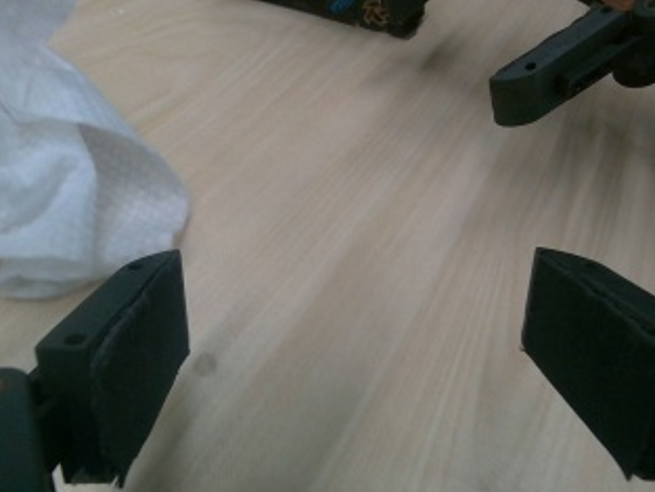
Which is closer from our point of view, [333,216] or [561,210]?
[333,216]

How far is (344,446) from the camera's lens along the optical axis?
0.122 m

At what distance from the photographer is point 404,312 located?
15.1 centimetres

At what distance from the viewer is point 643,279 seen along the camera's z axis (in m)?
0.195

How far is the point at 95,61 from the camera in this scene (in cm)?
17.2

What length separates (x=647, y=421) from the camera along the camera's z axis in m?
0.064

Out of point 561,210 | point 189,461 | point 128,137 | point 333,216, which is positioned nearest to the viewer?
point 189,461

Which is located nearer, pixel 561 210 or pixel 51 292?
pixel 51 292

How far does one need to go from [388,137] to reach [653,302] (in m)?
0.140

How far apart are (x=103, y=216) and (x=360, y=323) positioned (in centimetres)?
8.6

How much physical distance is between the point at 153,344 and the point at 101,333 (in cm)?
1.6

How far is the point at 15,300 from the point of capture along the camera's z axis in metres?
0.117

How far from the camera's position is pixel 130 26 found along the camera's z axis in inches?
7.47

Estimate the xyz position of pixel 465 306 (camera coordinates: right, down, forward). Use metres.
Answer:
(0.048, 0.021, 0.160)

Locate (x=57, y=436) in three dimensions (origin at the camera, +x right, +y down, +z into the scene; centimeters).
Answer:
(-3.7, 2.6, 6.0)

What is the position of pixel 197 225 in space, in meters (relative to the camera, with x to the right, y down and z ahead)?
(-0.042, -0.007, 0.146)

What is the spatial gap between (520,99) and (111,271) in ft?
0.442

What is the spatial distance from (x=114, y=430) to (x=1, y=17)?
4.65 inches

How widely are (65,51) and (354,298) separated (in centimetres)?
14.5

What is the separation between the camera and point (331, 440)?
0.400ft

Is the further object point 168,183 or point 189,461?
point 168,183

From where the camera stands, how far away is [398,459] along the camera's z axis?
4.90 inches

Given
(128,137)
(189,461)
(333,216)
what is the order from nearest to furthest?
1. (189,461)
2. (128,137)
3. (333,216)
